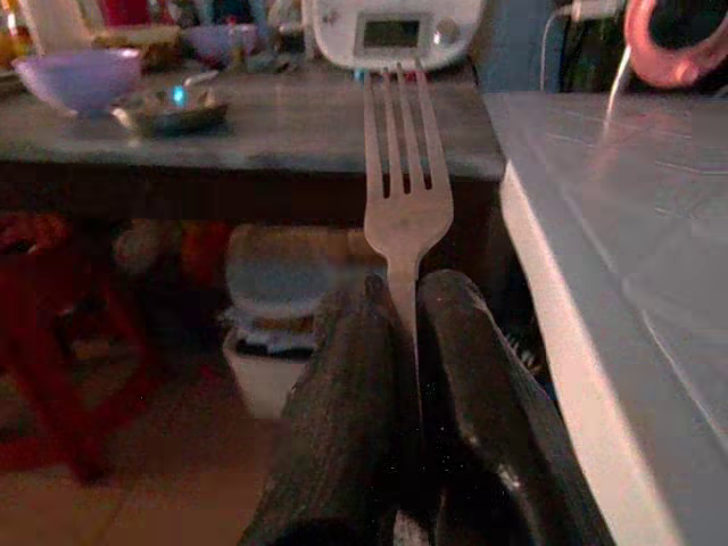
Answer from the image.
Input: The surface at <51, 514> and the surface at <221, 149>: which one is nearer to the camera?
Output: The surface at <221, 149>.
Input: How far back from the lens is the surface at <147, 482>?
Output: 84.6 cm.
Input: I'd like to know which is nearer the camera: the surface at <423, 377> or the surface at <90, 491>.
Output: The surface at <423, 377>.
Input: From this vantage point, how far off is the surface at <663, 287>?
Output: 24.5 cm.
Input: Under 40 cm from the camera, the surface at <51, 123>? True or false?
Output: False.
